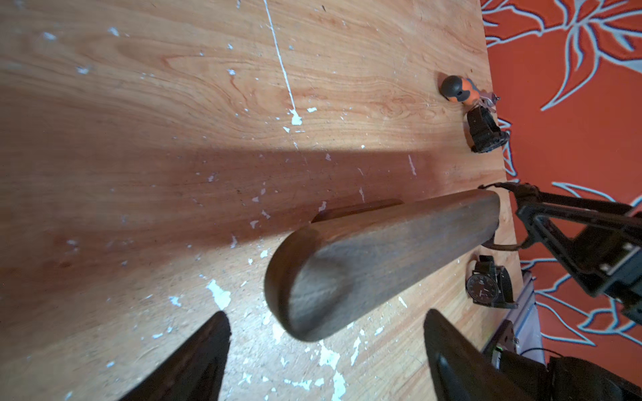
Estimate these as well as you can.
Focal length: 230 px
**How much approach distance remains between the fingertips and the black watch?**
17.9 cm.

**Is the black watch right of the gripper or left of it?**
Right, I think.

